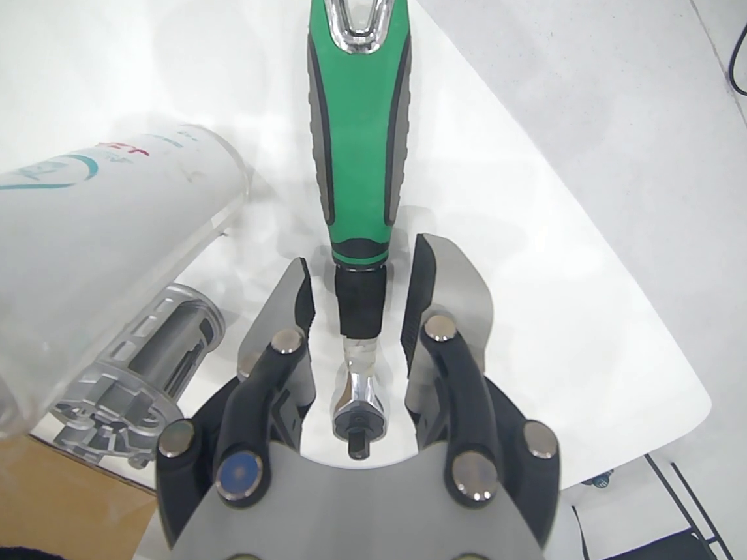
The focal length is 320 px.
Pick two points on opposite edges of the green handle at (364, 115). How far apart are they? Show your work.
Actual size ≈ 2.7 cm
Opposite edges: (311, 115), (407, 115)
Size in the image = 407 - 311 = 96 px
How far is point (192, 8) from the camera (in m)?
0.092
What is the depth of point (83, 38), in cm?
9.6
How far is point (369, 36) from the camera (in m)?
0.074
